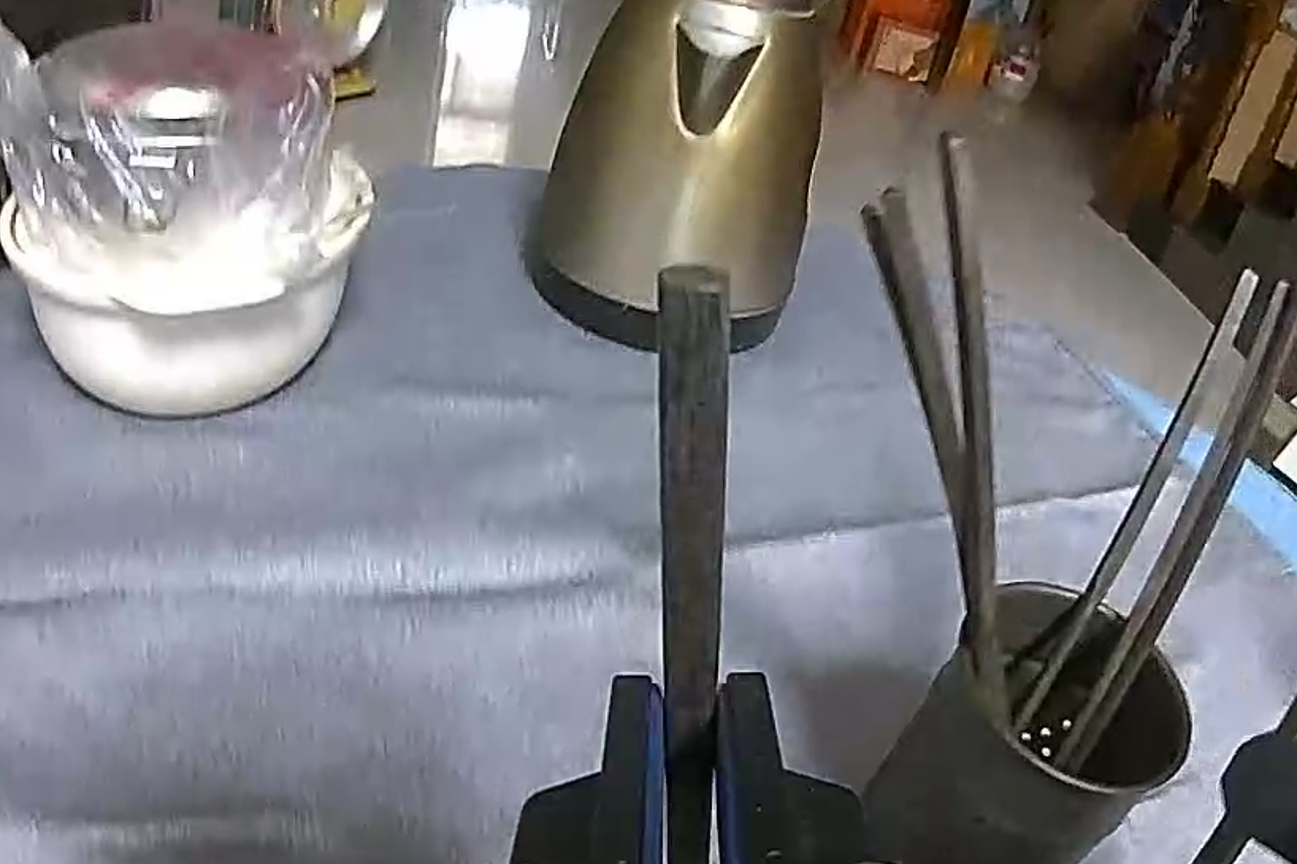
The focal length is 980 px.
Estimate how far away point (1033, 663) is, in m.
0.296
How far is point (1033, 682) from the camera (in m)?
0.294
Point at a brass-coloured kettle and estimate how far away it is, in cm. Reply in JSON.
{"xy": [692, 143], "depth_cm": 47.3}
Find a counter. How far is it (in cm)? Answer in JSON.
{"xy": [121, 634], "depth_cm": 30.9}
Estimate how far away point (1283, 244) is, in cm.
255.7
